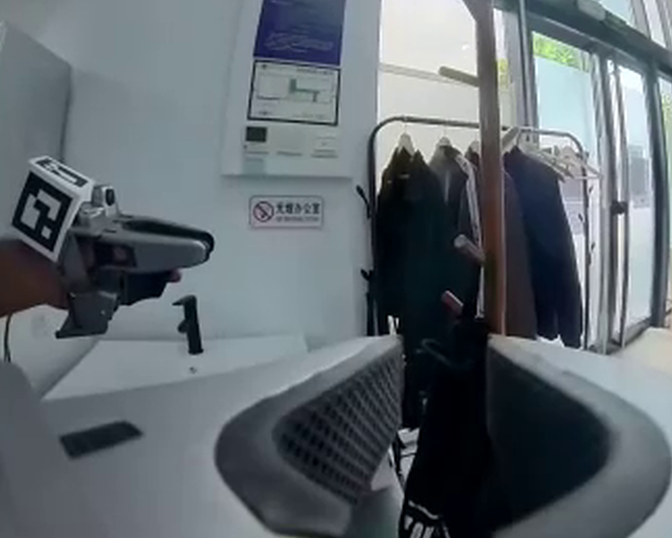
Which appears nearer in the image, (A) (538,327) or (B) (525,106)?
(A) (538,327)

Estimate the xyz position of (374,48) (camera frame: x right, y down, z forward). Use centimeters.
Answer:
(9.3, -78.9, 96.3)

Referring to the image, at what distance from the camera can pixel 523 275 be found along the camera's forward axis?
2.966 feet

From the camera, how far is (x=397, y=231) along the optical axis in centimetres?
102.2

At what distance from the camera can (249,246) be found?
109.7cm

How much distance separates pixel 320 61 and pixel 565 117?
1.622 metres

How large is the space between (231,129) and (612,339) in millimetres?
2743

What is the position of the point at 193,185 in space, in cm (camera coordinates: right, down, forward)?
(-47.7, -24.9, 103.5)

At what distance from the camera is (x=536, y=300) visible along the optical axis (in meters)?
0.936

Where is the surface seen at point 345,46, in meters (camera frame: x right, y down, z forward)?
(-0.014, -0.771, 0.951)

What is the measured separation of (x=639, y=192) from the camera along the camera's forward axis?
162.9cm

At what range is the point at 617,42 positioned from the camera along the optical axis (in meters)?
1.290

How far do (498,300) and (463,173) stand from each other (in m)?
0.608

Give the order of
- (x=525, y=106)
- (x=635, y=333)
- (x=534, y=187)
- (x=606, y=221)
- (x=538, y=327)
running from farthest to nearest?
1. (x=635, y=333)
2. (x=606, y=221)
3. (x=525, y=106)
4. (x=538, y=327)
5. (x=534, y=187)

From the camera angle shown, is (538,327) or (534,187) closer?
(534,187)

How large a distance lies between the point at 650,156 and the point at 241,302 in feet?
10.033

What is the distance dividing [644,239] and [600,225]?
2.272 feet

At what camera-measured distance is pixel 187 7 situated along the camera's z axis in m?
0.887

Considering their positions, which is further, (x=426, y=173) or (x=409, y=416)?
(x=409, y=416)

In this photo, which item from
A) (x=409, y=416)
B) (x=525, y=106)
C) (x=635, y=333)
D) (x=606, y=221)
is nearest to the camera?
(x=409, y=416)

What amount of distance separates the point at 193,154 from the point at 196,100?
178 mm

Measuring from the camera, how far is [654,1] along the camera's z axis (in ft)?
4.411

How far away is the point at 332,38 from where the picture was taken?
0.939 meters
